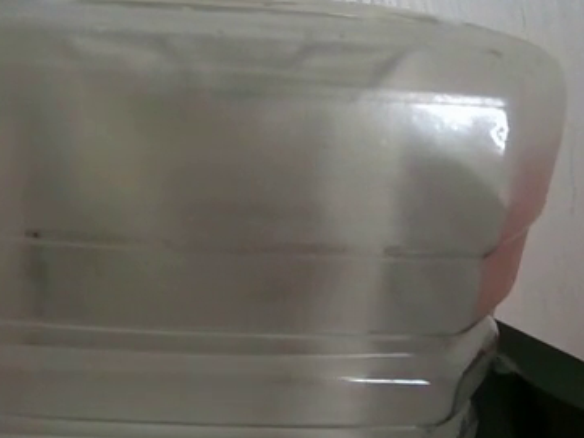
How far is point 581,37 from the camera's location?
16.2cm

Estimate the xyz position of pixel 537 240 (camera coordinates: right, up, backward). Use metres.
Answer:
(0.069, -0.006, -0.183)

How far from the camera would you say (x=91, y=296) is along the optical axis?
70 millimetres

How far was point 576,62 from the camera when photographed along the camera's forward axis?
0.164 metres

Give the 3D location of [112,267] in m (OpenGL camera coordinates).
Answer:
(-0.020, -0.005, -0.069)

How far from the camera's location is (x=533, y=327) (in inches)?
7.71

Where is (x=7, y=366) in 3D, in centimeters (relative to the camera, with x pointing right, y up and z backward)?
(-3.2, -1.7, -6.9)

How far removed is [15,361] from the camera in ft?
0.227

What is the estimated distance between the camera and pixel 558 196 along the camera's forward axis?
0.588 ft

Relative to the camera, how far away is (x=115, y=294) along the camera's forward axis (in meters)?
0.070

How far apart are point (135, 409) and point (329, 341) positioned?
2.4cm

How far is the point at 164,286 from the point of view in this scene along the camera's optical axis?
0.071m

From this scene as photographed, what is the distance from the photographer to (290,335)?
7.3 centimetres
